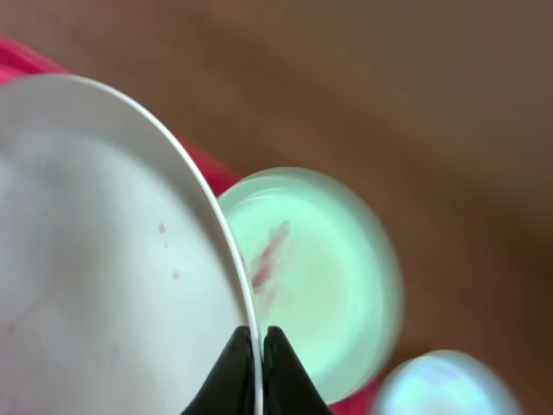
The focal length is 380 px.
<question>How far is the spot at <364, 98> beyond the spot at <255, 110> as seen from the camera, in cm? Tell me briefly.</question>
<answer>11.0 cm behind.</answer>
